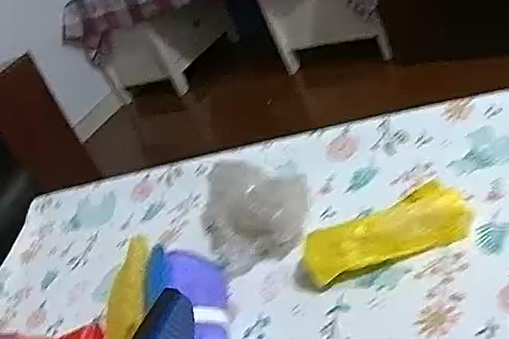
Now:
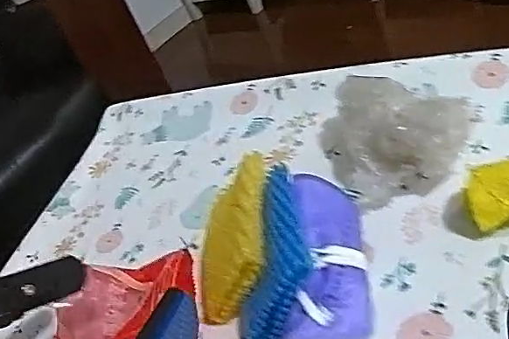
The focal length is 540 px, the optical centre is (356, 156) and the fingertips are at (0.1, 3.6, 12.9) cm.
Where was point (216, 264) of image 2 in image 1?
[114, 331]
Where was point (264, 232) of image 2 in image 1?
[144, 301]
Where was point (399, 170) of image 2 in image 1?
[256, 240]
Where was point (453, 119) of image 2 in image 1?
[294, 193]
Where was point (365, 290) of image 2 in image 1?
out of view
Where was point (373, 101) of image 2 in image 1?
[233, 184]
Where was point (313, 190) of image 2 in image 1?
[183, 264]
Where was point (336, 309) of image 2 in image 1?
out of view
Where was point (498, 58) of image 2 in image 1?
[347, 133]
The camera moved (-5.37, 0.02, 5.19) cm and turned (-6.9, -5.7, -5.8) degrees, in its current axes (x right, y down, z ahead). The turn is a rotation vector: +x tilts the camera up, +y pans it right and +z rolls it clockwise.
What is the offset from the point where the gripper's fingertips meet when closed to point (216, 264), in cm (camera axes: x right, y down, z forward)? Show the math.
In image 1: (114, 331)
Lens distortion: too large to triangulate
Depth: about 25.6 cm
Right of the camera: about -6.8 cm
Down from the camera: about 5.3 cm
From the fingertips = (right, down, depth) - fingertips = (-6.8, 5.3, 25.6) - (0.1, 3.6, 12.9) = (-6.9, 1.7, 12.7) cm
Between the fingers? no
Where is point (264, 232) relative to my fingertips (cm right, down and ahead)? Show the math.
In image 1: (144, 301)
Lens distortion: too large to triangulate
Depth: about 24.6 cm
Right of the camera = (x - centre x) * depth / focal length = (264 - 356) * 24.6 / 540 = -4.2 cm
Down from the camera = (y - centre y) * depth / focal length = (232 - 156) * 24.6 / 540 = 3.5 cm
From the fingertips = (right, down, depth) - fingertips = (-4.2, 3.5, 24.6) - (0.1, 3.6, 12.9) = (-4.3, -0.1, 11.7) cm
Between the fingers? no
